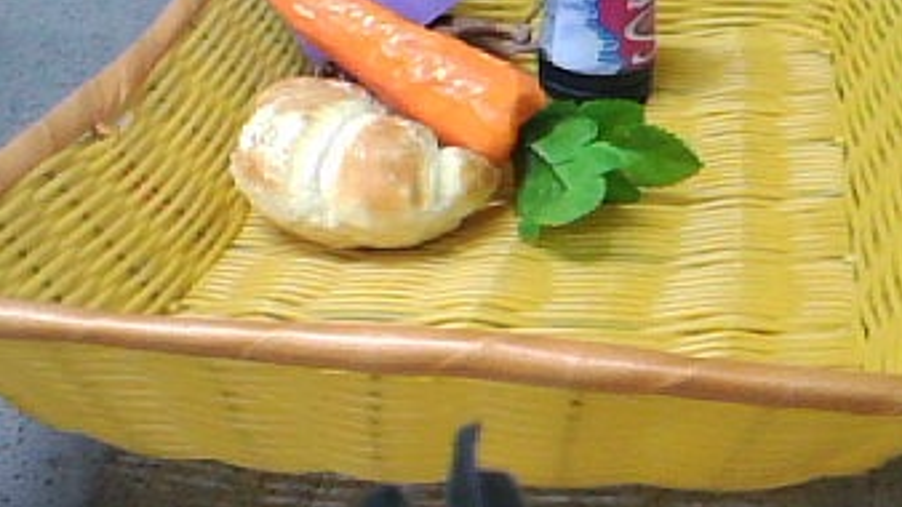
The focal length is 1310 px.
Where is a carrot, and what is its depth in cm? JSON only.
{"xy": [428, 73], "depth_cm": 47.5}
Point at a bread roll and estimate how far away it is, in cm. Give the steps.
Pixel: (350, 174)
Edge pixels: (252, 118), (447, 229)
Apparent span = √((447 − 252)² + (229 − 118)²) = 224 px
Actual span ≈ 7.7 cm
Distance = focal length × actual span ÷ apparent span = 1310 × 7.7 ÷ 224 = 45.0 cm
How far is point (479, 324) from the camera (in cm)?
41.2
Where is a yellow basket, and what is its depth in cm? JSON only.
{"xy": [860, 292], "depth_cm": 40.9}
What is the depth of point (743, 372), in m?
0.277
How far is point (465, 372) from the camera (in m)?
0.284
